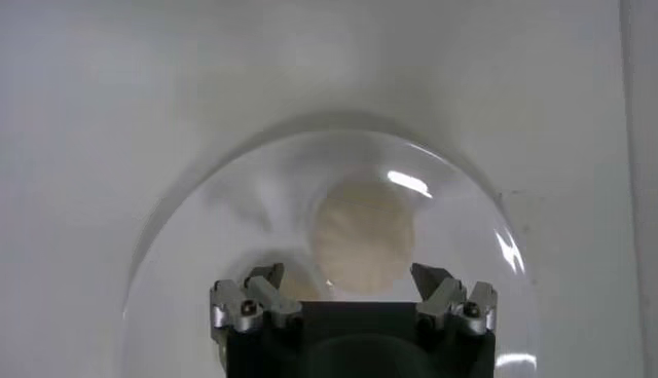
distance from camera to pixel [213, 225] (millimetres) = 237
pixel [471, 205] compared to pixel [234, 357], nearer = pixel [234, 357]
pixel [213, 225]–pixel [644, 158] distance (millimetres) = 398
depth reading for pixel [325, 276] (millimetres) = 260
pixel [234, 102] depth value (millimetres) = 258
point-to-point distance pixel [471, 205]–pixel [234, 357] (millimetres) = 216
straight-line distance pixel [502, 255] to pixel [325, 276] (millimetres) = 151
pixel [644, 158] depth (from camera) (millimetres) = 322
